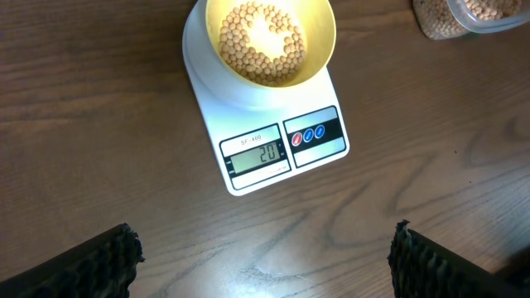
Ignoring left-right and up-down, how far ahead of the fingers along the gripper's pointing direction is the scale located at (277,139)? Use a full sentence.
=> For the fingertips to be even with the scale, the arm must advance 0.199 m.
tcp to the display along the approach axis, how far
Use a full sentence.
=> The approach depth from the fingertips to the display is about 0.187 m.
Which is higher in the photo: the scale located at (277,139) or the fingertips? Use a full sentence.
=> The scale located at (277,139) is higher in the photo.
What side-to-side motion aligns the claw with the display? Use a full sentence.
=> In the left-right direction, the display is displaced from the claw by 0.009 m to the left.
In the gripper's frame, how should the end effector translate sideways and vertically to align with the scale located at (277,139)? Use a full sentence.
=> The sideways and vertical offset from the gripper's axis to the scale located at (277,139) is 0.011 m to the right and 0.048 m down.
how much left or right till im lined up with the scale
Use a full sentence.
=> Seen from the wrist camera, the scale is offset from the fingertips by 0.011 m to the right.
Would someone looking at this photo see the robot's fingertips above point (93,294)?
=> Yes.
